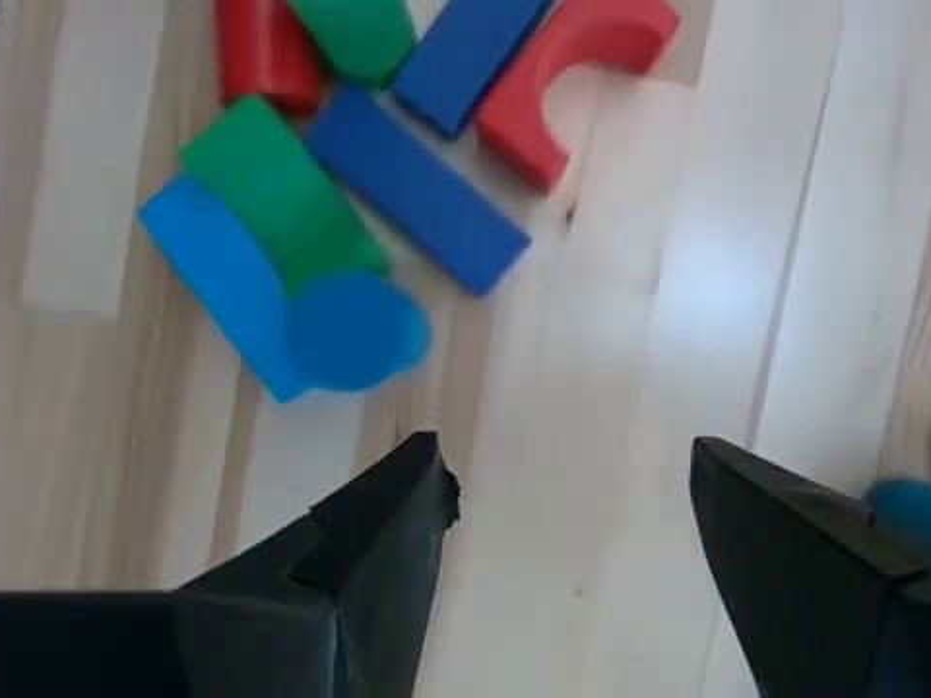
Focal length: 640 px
Q: What distance lies between the green cylinder located at (373, 51) and the tips of the gripper? Measure in centimeters.
A: 13.8
Q: Sideways distance, fingertips to the green bar located at (247, 161)? Measure in centimeters. Count right as positive.
A: -9.1
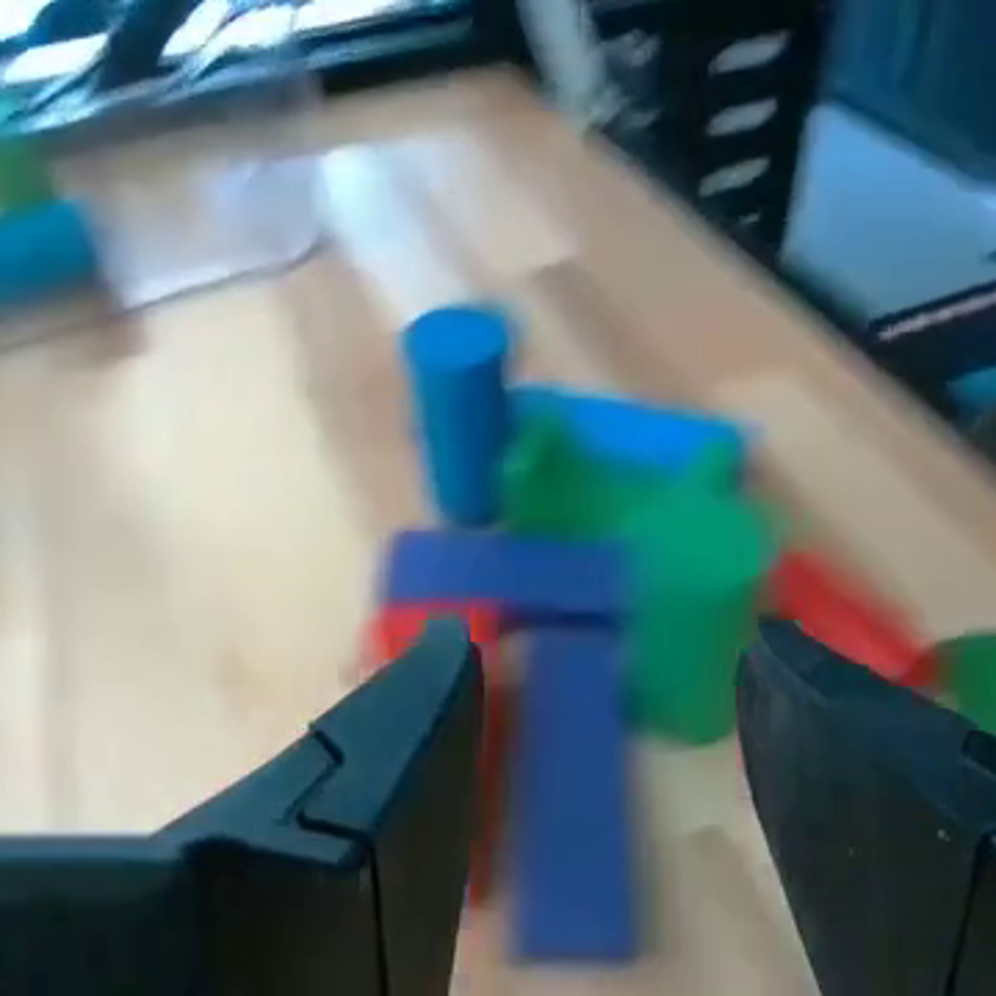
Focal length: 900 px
Q: What distance lies between the blue cylinder located at (455, 341) and the tips of the gripper? Measure in centimeters.
A: 14.3
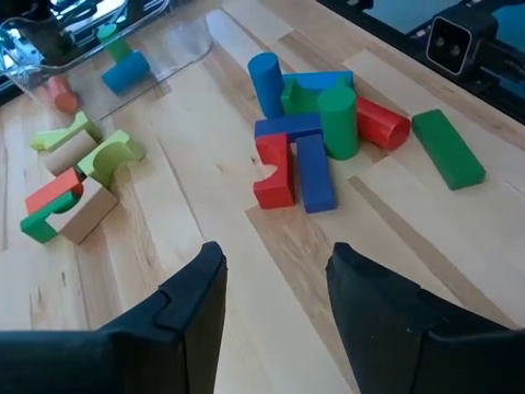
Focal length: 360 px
Q: What distance lies between the red cylinder located at (384, 126) and the tips of the gripper? Measure in centimeters.
A: 22.7
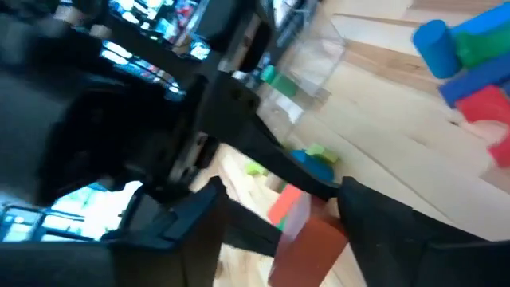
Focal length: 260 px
Q: What distance lies between the red block located at (486, 106) and the tips of the gripper? Measure in centimeters.
A: 21.8
